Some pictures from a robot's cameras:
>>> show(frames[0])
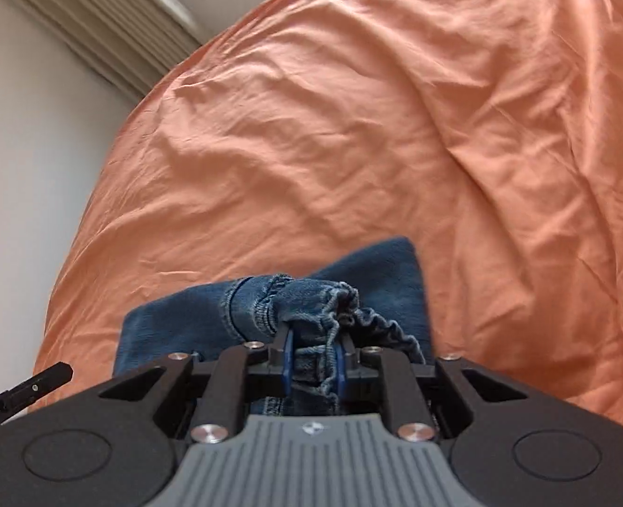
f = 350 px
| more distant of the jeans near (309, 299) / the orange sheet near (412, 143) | The orange sheet. |
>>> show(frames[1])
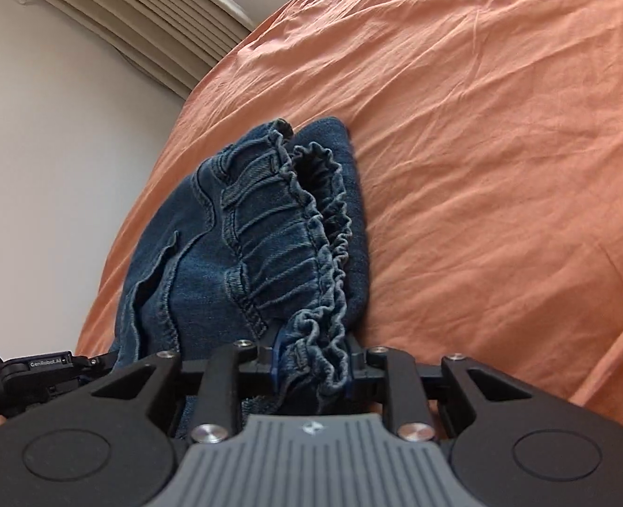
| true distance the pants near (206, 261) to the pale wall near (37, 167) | 1147mm. |
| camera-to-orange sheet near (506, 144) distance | 124mm. |
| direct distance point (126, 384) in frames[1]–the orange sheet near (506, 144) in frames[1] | 156mm. |
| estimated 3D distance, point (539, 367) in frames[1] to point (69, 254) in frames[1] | 1163mm. |
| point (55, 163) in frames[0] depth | 1089mm. |
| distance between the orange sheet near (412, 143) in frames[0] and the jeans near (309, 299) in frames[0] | 178mm. |
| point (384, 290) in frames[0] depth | 210mm. |
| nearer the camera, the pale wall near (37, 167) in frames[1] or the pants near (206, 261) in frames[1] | The pants. |
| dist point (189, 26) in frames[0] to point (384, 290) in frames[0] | 1470mm. |
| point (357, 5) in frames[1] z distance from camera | 349mm. |
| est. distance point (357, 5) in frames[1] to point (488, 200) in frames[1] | 365mm. |
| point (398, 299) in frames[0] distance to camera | 204mm. |
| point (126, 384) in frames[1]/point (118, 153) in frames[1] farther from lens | Point (118, 153) in frames[1]. |
